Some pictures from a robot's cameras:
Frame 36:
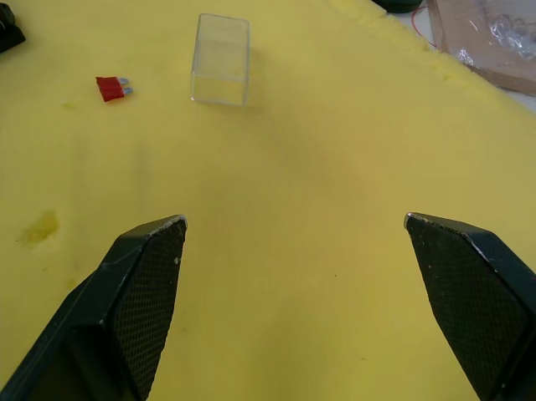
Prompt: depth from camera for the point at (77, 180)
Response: 17.7cm

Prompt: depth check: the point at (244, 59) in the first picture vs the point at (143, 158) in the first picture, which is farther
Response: the point at (244, 59) in the first picture

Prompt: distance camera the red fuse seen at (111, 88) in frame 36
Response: 20.6cm

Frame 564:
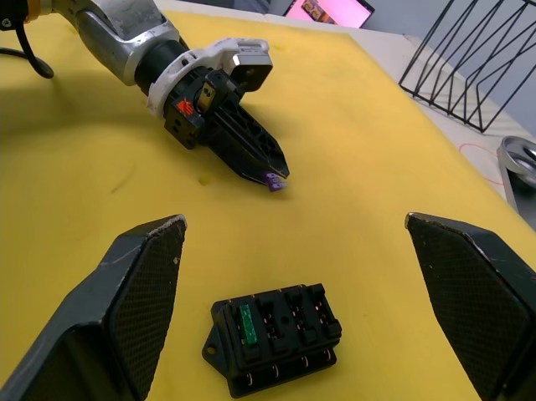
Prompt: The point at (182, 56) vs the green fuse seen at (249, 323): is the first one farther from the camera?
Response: yes

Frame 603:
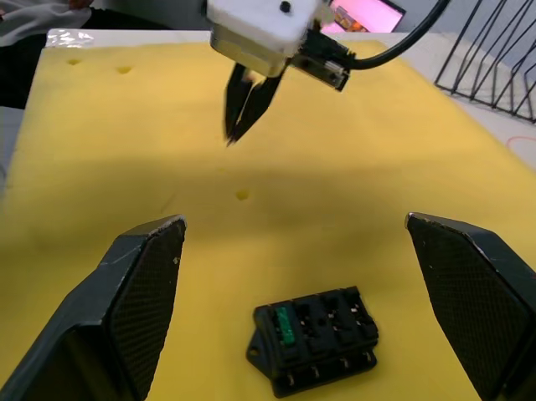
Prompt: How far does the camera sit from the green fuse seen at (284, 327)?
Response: 17.7cm

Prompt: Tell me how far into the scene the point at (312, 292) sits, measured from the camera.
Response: 22.8cm

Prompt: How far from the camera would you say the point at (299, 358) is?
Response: 17.1cm

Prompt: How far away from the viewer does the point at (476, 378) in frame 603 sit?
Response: 7.1cm

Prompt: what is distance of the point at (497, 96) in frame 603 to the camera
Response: 55.4cm

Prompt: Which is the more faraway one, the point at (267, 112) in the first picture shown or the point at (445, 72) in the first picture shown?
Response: the point at (445, 72) in the first picture shown

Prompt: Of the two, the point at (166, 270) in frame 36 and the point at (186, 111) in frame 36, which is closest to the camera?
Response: the point at (166, 270) in frame 36

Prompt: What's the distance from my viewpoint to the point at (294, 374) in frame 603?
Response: 17.9cm

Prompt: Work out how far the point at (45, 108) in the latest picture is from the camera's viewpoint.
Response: 32.7cm

